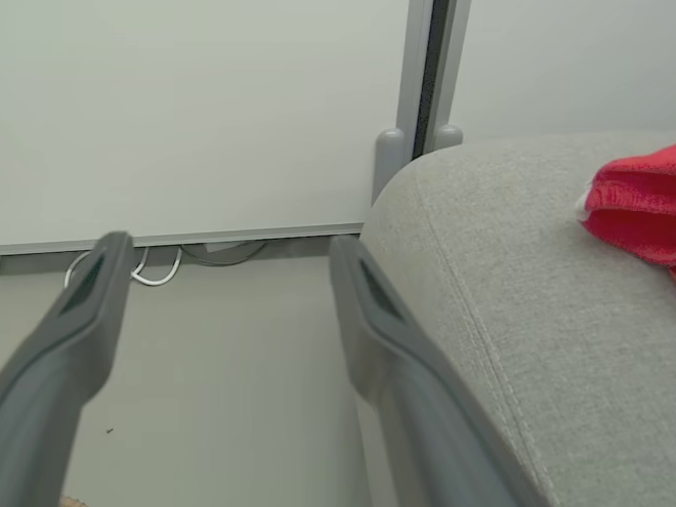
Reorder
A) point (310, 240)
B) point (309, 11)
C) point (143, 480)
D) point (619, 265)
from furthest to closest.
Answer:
point (310, 240)
point (309, 11)
point (143, 480)
point (619, 265)

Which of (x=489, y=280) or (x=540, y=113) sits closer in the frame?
(x=489, y=280)

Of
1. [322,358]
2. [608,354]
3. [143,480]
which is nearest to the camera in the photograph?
[608,354]

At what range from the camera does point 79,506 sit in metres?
0.360

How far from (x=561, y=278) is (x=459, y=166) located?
0.497ft

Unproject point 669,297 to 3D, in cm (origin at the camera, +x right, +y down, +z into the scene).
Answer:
(16.5, 2.2, 28.6)

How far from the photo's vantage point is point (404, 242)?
1.294 feet

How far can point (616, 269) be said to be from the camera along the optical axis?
306mm

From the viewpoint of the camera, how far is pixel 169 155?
67.8 centimetres

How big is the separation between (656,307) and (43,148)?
69.2 cm

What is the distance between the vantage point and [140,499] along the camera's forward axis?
1.716 ft

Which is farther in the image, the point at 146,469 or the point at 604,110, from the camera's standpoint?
the point at 604,110

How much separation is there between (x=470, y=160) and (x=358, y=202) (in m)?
0.360

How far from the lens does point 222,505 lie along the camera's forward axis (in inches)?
20.86

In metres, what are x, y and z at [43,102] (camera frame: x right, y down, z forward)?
(-0.391, -0.202, 0.597)

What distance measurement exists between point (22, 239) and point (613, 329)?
77.6cm

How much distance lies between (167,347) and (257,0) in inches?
18.75

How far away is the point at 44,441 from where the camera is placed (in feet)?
0.202

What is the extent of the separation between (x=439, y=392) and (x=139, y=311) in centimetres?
73.2

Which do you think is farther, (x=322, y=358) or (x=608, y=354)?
(x=322, y=358)

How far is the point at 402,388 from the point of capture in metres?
0.076

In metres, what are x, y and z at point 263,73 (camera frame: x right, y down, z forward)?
(-0.096, -0.234, 0.632)

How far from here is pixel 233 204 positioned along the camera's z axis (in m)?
0.748
